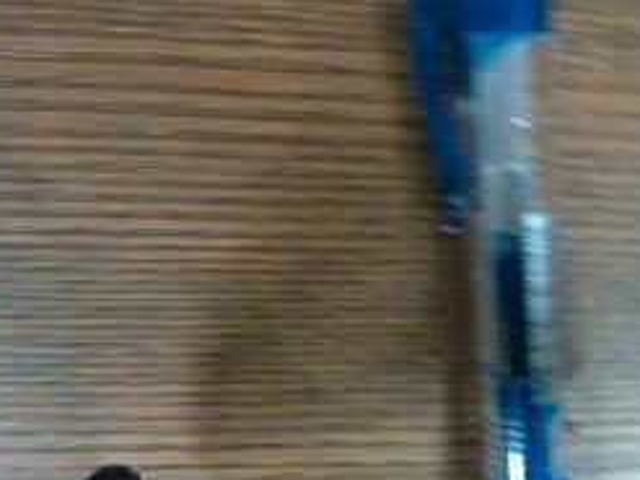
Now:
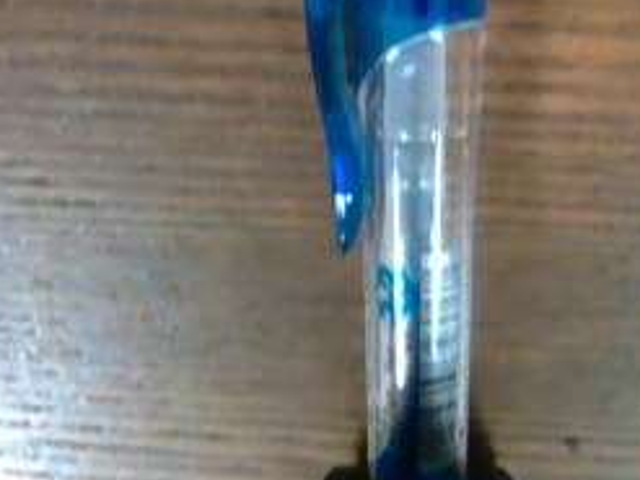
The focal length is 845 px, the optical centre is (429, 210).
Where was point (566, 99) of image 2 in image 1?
[559, 138]
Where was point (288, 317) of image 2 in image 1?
[334, 328]
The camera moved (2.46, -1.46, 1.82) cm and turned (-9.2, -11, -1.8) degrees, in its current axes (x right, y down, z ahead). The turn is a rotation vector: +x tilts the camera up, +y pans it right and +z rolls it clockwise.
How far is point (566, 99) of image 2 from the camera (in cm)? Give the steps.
In image 1: (559, 138)
Lens distortion: small
Without the rotation = (559, 138) rotated by (9.2, 11, 1.8) degrees = (744, -2)
Parallax in x = 744 - 566 = 178 px
Pixels from centre = 744 - 429 = 315 px
Depth = (focal length * move right - pixels from centre * move ahead) / parallax = (845 * 2.46 - 315 * 1.82) / 178 = (2078.7 - 573.3) / 178 = 1505.4 / 178 = 8.5 cm
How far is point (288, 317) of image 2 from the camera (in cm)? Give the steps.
In image 1: (334, 328)
Lens distortion: small
Without the rotation = (334, 328) rotated by (9.2, 11, 1.8) degrees = (496, 191)
Parallax in x = 496 - 288 = 208 px
Pixels from centre = 496 - 429 = 67 px
Depth = (focal length * move right - pixels from centre * move ahead) / parallax = (845 * 2.46 - 67 * 1.82) / 208 = (2078.7 - 121.94) / 208 = 1956.76 / 208 = 9.4 cm
